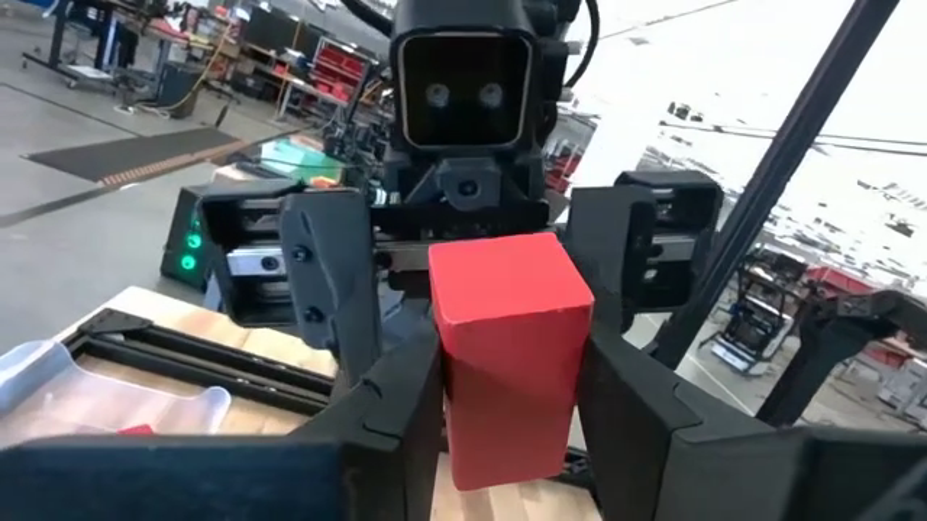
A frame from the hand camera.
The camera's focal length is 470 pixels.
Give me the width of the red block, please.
3 cm
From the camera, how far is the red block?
9 cm
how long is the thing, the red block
6 cm
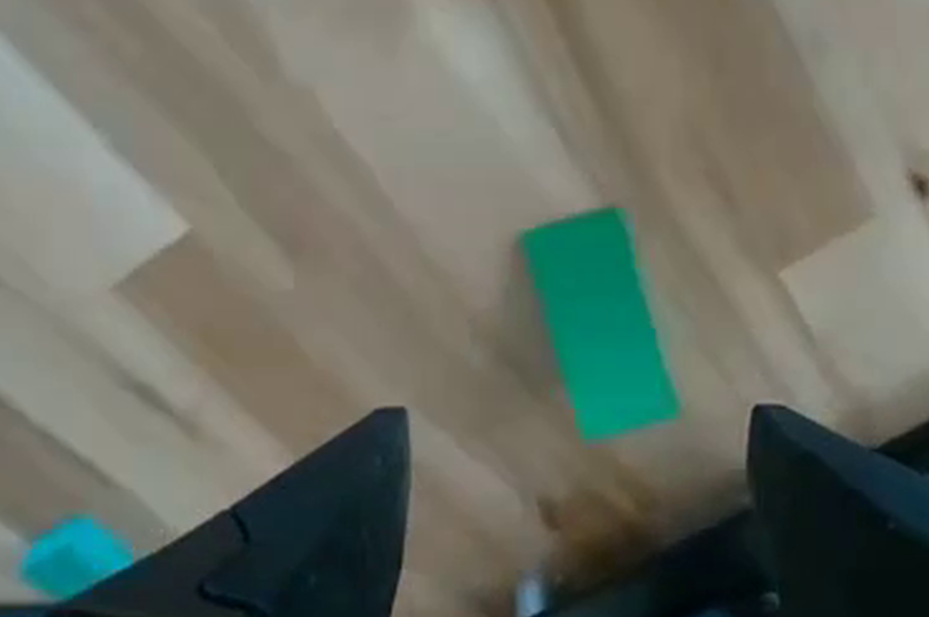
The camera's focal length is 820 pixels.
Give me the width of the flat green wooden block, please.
3 cm
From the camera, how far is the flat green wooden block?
26 cm
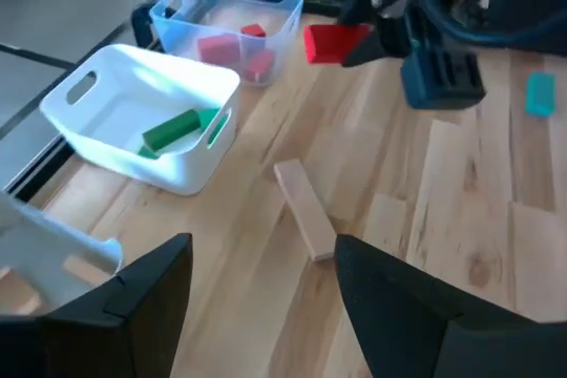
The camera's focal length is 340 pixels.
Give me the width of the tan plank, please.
3 cm
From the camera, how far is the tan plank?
36 cm
